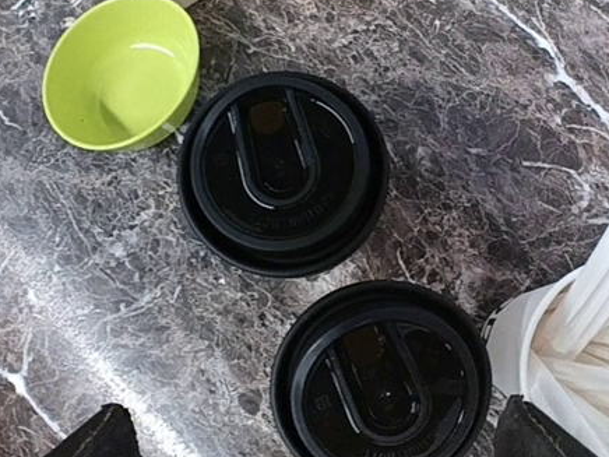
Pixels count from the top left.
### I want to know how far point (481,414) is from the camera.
6.7 inches

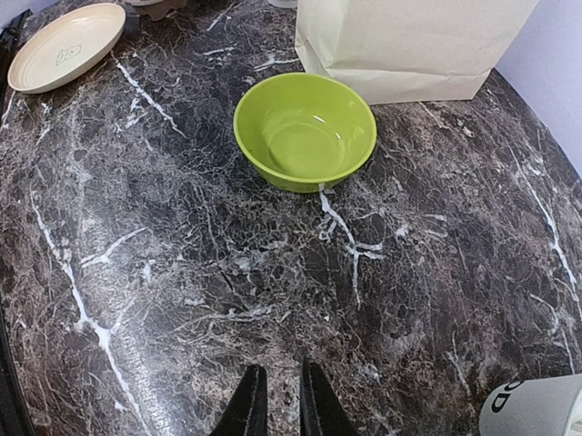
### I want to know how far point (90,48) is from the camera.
13.4 inches

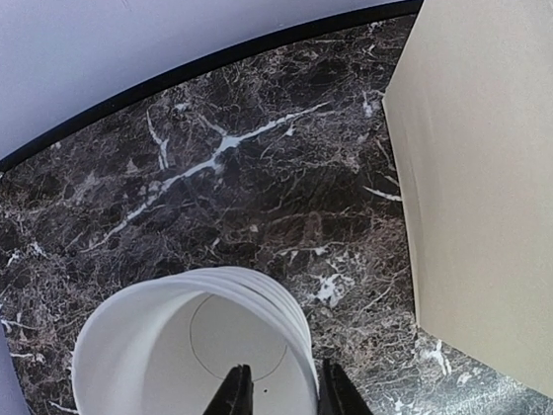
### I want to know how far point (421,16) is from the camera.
6.7 inches

